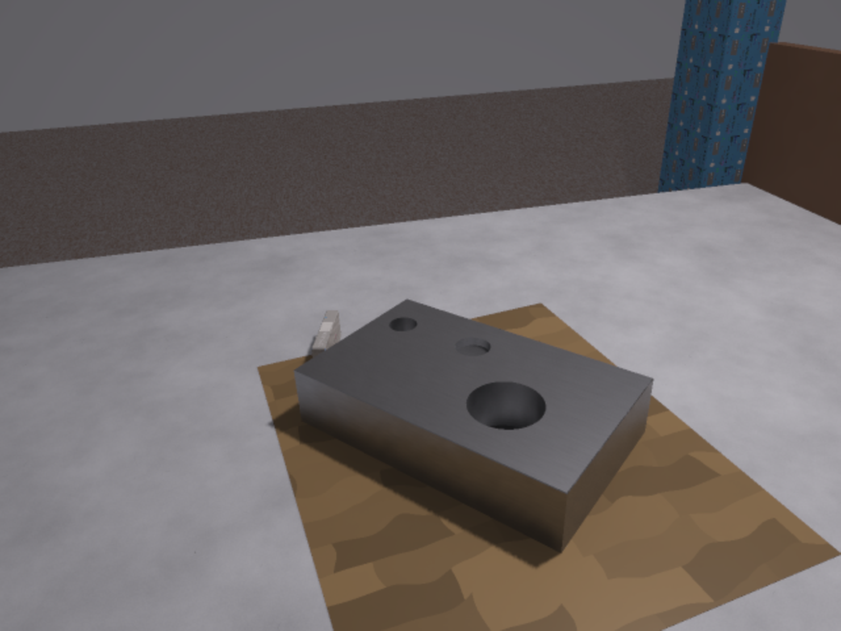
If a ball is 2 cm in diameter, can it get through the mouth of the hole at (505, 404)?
yes
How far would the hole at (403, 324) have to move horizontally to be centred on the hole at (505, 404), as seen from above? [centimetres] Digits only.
12
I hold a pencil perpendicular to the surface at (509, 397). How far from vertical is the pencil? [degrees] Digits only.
90
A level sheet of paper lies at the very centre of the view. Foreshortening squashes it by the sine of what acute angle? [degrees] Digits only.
29
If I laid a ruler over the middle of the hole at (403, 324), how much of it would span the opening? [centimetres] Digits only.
2
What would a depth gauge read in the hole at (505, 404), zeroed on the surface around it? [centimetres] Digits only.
4
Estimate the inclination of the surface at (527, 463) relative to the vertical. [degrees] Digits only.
90
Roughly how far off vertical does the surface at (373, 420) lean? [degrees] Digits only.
0
